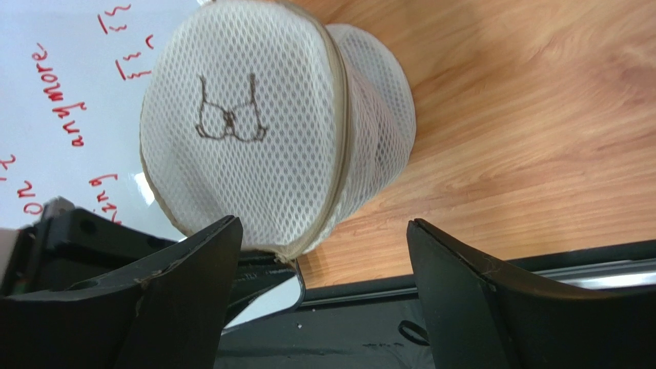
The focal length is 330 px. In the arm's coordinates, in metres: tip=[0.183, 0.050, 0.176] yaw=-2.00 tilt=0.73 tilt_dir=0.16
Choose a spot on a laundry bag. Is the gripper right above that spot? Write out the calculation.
Laundry bag: pixel (279, 126)
Going straight down, the gripper lands at: (352, 197)
Offset right in the picture ≈ -0.036 m
Offset up in the picture ≈ 0.038 m
Picture right, in the arm's axes = (cos(yaw), sin(yaw)) = (cos(-2.00), sin(-2.00)) = (-0.416, -0.909)
Picture up, in the arm's axes = (-sin(yaw), cos(yaw)) = (0.909, -0.416)
Move = offset right × picture right + offset up × picture up = -0.036 × (-0.416, -0.909) + 0.038 × (0.909, -0.416) = (0.050, 0.017) m
Target = tip + move = (0.183, 0.050) + (0.050, 0.017) = (0.233, 0.067) m
Distance to move = √(0.050² + 0.017²) = 0.053 m
Lined up (within 0.02 m)? 0.053 ≥ 0.02, so no
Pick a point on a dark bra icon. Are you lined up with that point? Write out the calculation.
Dark bra icon: pixel (240, 114)
Going straight down, the gripper lands at: (352, 197)
Offset right in the picture ≈ -0.061 m
Offset up in the picture ≈ 0.044 m
Picture right, in the arm's axes = (cos(yaw), sin(yaw)) = (cos(-2.00), sin(-2.00)) = (-0.416, -0.909)
Picture up, in the arm's axes = (-sin(yaw), cos(yaw)) = (0.909, -0.416)
Move = offset right × picture right + offset up × picture up = -0.061 × (-0.416, -0.909) + 0.044 × (0.909, -0.416) = (0.065, 0.037) m
Target = tip + move = (0.183, 0.050) + (0.065, 0.037) = (0.248, 0.087) m
Distance to move = √(0.065² + 0.037²) = 0.075 m
Lined up (within 0.02 m)? 0.075 ≥ 0.02, so no
